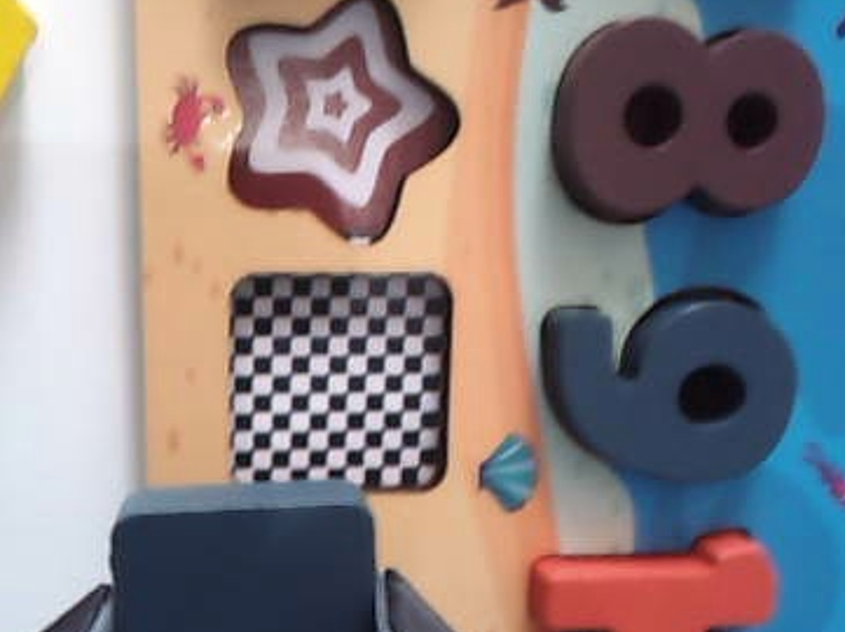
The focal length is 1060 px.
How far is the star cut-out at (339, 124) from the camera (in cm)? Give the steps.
True size ~ 3.4 cm
Edge pixels: (231, 159), (443, 91)
Size in the image = sqrt((443 - 231)**2 + (159 - 91)**2) = 223 px
Distance from the camera = focal length * true size / size in the image = 1060 * 3.4 / 223 = 16.2 cm
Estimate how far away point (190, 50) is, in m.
0.158
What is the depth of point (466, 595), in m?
0.176
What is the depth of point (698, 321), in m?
0.162
